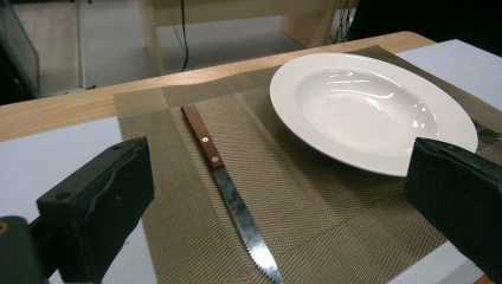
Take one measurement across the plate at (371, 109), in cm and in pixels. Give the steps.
Actual span ≈ 20.9 cm
Opposite edges: (272, 81), (476, 149)
Span in pixels = sqrt((476 - 272)^2 + (149 - 81)^2) = 215 px
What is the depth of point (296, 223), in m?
0.210
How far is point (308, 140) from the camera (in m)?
0.230
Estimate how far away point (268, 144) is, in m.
0.272
